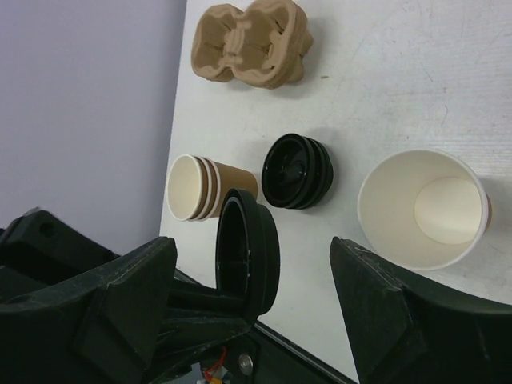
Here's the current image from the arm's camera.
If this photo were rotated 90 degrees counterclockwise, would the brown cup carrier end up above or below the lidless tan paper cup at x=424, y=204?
Below.
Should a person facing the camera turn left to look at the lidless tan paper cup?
Yes.
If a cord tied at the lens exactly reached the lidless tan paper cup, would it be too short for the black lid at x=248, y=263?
No.
